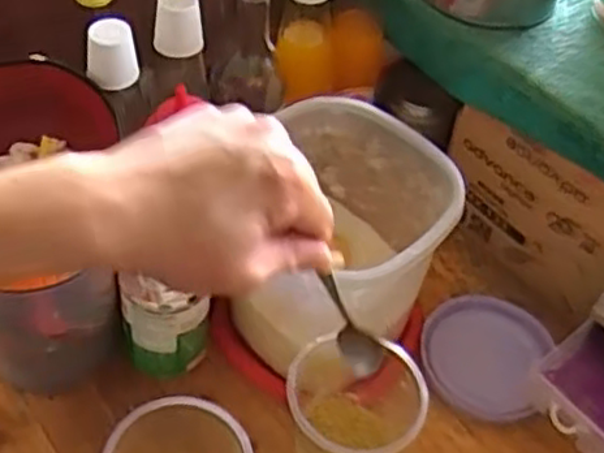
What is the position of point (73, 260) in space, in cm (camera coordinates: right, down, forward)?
(-10.1, 1.5, 37.5)

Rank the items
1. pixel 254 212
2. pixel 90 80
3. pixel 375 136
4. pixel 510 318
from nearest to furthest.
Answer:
pixel 254 212 < pixel 90 80 < pixel 375 136 < pixel 510 318

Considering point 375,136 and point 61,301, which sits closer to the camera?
point 61,301

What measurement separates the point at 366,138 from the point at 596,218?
0.642 ft

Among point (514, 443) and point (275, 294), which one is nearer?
point (275, 294)

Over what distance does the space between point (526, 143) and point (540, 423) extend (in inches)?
9.40

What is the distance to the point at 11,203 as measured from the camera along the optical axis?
1.193ft

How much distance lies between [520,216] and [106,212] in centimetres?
50.2

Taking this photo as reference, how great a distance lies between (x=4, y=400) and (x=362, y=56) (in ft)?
1.441

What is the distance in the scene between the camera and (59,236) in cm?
36.8

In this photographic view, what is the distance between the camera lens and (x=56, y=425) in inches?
27.84

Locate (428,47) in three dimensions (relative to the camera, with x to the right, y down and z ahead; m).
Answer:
(0.114, -0.161, 0.758)

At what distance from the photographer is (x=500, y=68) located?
715mm

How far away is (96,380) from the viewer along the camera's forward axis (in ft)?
2.385

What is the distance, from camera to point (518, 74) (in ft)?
2.305

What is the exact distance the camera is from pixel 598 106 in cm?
67.8

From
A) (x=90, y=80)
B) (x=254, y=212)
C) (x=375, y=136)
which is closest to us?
(x=254, y=212)

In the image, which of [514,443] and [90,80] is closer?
[90,80]

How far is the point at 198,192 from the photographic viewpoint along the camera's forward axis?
37.3 cm

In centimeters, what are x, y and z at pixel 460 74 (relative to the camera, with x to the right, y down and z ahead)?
(13.8, -13.2, 74.0)

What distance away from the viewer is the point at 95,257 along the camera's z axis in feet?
1.230

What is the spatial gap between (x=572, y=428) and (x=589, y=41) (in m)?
0.323

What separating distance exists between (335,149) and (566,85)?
0.197 m
